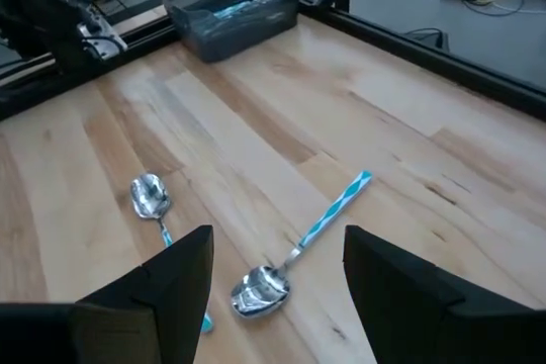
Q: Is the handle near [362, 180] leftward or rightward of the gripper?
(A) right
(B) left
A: (A)
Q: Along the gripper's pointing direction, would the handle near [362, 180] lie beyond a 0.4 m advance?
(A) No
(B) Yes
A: (A)
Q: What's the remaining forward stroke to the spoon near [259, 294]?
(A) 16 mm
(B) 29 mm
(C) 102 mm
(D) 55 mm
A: (C)
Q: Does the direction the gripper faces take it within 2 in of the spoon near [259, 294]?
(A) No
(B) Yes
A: (A)
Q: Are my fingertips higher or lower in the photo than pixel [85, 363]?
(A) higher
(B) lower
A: (A)
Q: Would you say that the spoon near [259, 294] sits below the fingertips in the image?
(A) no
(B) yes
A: (B)
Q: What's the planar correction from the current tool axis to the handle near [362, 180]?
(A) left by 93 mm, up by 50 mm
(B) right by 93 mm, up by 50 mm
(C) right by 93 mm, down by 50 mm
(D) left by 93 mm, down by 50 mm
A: (C)
